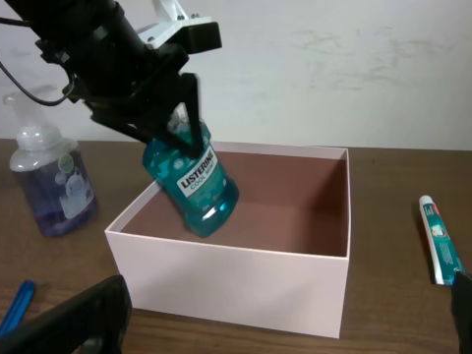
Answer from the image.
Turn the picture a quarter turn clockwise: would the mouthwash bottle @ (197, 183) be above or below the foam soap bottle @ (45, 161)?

below

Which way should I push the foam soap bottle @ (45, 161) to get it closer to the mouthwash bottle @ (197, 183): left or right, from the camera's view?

right

